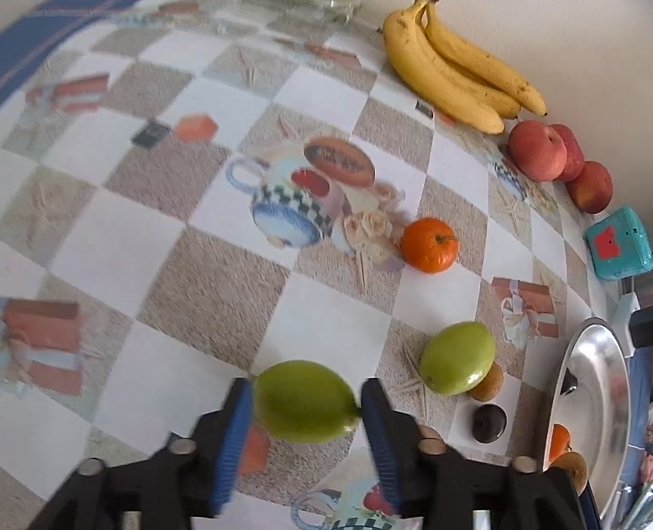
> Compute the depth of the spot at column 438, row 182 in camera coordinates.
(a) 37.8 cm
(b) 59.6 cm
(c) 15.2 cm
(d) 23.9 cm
d
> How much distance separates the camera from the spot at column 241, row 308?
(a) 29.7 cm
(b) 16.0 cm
b
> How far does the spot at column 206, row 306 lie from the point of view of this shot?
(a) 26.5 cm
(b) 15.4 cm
b
